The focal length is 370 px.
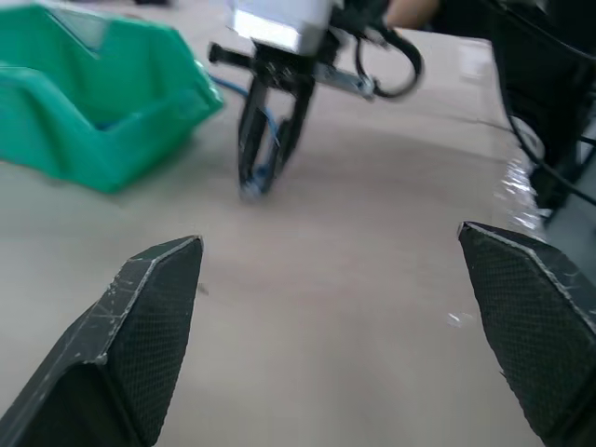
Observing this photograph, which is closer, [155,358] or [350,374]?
[155,358]

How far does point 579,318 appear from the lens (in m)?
0.058

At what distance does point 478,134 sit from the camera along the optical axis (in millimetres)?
315

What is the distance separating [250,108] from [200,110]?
0.073 metres

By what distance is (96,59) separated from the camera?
0.294m

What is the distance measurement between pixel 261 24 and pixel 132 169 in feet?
0.392

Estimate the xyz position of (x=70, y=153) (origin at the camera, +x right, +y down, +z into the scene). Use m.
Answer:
(-0.135, -0.043, 0.215)

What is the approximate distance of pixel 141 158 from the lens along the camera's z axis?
23.3 centimetres

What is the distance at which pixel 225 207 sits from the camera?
0.722ft

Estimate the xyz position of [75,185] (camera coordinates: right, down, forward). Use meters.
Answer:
(-0.140, -0.025, 0.229)

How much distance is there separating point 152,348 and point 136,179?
7.73 inches

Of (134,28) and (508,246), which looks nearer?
(508,246)

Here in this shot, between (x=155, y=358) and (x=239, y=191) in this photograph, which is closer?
(x=155, y=358)

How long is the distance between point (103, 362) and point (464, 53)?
0.560m

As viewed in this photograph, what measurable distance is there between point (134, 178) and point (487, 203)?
23.2cm

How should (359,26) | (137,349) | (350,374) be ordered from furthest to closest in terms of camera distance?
(359,26)
(350,374)
(137,349)

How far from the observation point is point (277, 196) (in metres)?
0.229

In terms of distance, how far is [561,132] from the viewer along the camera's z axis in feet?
2.709

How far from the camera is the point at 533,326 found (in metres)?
0.069

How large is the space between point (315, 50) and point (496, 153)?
7.02 inches

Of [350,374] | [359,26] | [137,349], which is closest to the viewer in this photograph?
[137,349]

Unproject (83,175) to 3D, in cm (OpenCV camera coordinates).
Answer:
(-13.1, -3.0, 22.3)

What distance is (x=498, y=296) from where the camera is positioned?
8.1 centimetres
